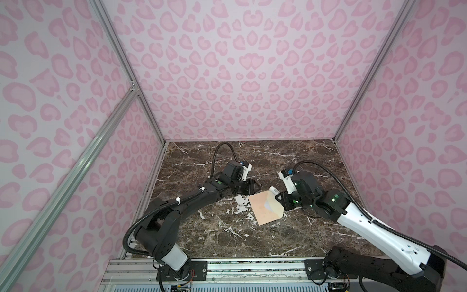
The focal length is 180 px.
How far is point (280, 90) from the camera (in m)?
1.00
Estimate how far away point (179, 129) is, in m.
1.21
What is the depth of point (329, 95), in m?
1.03
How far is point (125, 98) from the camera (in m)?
0.87
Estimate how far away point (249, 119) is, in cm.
114.7
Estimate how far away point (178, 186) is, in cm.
101.2
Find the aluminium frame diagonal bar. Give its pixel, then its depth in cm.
(126, 102), 85.4 cm
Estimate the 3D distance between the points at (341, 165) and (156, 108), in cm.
115.9
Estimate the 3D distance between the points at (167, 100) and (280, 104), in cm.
65.3
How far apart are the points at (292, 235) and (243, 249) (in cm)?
23.7
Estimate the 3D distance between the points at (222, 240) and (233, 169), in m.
0.37
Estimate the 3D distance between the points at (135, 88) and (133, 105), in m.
0.09
